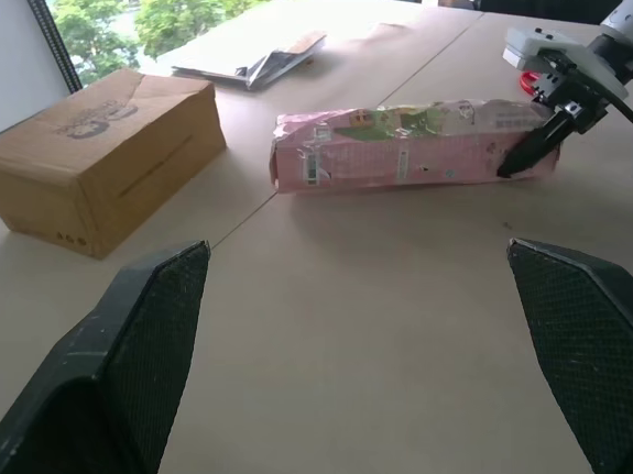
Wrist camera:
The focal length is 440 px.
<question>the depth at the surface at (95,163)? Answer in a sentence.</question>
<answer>I'd estimate 346 mm.</answer>
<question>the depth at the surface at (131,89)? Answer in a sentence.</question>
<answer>I'd estimate 454 mm.</answer>
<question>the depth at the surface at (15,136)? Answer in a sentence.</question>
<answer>I'd estimate 390 mm.</answer>
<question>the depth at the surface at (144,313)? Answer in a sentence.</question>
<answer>I'd estimate 67 mm.</answer>
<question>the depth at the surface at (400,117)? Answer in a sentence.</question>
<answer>I'd estimate 382 mm.</answer>
